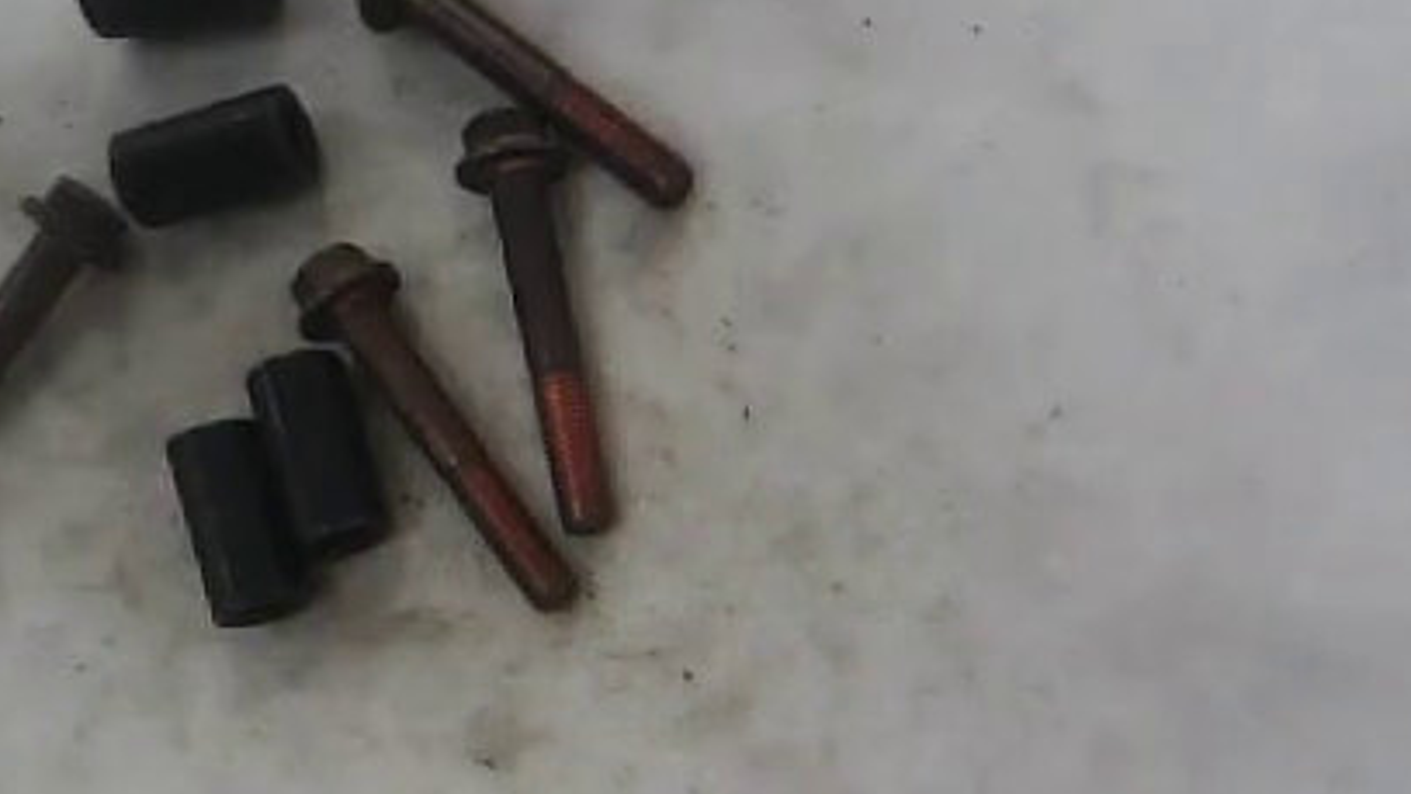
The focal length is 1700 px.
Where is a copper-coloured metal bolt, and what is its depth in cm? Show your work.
Location: (344, 292)
Edge pixels: (314, 259), (570, 565)
Apparent size = √((570 - 314)² + (565 - 259)²) = 399 px
Actual size ≈ 7.0 cm
Distance from the camera = focal length × actual size / apparent size = 1700 × 7.0 / 399 = 29.8 cm
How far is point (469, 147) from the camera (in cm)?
29.5
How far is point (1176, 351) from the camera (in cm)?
27.6
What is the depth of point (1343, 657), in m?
0.264
